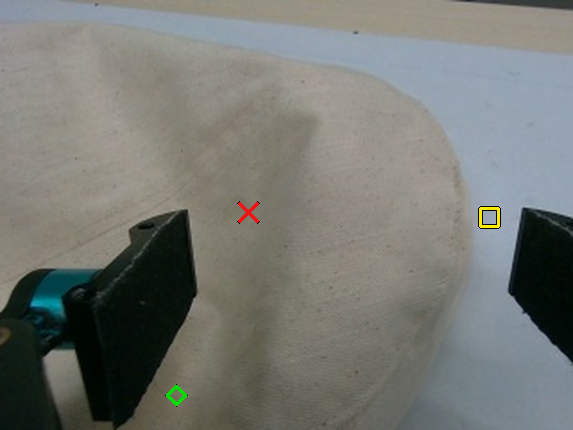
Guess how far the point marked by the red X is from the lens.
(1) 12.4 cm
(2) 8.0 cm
(1)
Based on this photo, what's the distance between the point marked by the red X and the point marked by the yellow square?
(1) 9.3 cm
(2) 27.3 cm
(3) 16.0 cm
(1)
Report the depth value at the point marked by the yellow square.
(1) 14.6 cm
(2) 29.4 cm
(1)
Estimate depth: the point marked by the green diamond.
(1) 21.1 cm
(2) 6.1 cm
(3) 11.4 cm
(3)
